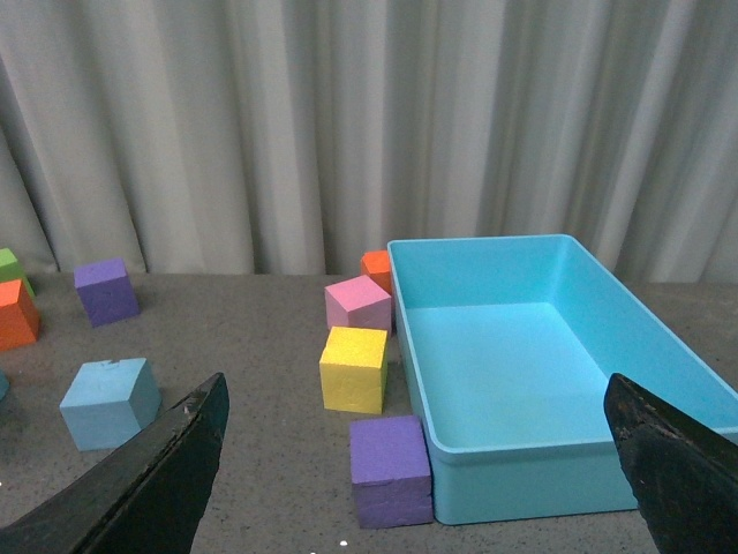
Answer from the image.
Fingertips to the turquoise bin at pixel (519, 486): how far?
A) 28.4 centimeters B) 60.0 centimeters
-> A) 28.4 centimeters
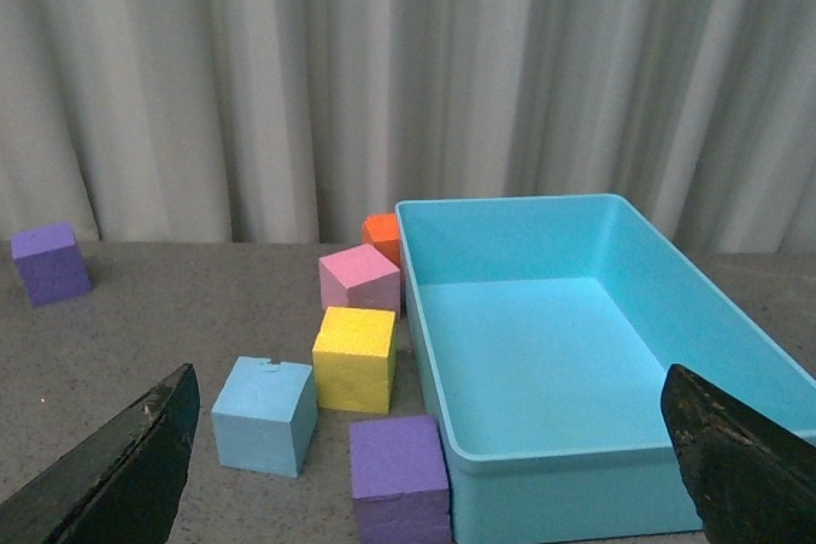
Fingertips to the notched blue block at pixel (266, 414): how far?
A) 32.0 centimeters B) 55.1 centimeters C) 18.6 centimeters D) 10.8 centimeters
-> A) 32.0 centimeters
